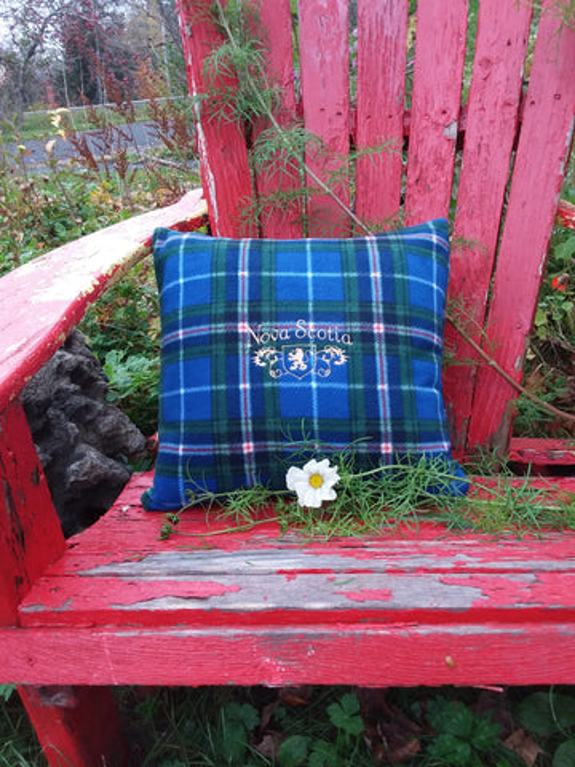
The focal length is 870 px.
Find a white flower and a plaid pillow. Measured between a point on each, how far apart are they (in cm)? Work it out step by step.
White flower: pixel (313, 483), depth ≈ 111.4 cm
Plaid pillow: pixel (296, 353), depth ≈ 114.6 cm
Gap in the image plane ≈ 16.8 cm
Depth gap = 114.6 − 111.4 = 3.2 cm
Total distance = √(gap in the image plane² + depth gap²) = √(16.8² + 3.2²) = 17.1 cm
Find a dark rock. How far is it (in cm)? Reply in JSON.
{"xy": [79, 435], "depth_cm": 139.8}
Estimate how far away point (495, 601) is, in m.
0.918
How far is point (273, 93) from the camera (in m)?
1.285
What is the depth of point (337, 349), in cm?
115.1
